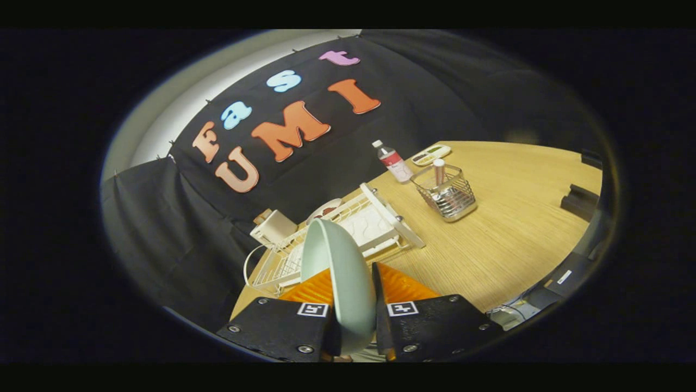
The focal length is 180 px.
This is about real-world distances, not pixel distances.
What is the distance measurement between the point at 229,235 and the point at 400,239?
1.085 meters

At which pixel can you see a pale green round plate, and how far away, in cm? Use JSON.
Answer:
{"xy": [340, 272], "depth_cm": 9.3}

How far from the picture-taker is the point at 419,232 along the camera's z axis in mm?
319

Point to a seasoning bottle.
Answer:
(439, 171)

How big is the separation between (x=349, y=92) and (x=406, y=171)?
0.558 metres

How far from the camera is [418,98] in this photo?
0.702 metres

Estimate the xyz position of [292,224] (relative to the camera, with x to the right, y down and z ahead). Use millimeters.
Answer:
(-298, 122, 853)

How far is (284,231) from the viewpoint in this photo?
2.441 feet

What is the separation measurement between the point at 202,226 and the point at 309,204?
73.9 centimetres

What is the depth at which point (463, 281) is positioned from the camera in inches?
6.89

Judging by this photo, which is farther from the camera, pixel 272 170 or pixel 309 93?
pixel 272 170

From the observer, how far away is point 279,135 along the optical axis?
797 millimetres

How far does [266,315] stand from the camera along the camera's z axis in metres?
0.060

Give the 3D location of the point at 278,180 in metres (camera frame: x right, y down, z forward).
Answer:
(-0.399, -0.141, 0.901)

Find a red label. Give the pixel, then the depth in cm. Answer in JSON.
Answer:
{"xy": [393, 160], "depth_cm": 52.6}

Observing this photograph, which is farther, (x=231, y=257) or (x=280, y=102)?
(x=231, y=257)

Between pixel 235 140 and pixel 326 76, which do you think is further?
pixel 235 140

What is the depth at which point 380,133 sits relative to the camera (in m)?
0.796

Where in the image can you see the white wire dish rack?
(378, 226)

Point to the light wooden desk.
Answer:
(505, 239)

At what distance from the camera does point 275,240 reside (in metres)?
0.678

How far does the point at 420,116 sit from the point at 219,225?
1385mm

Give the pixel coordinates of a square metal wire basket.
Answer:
(447, 194)
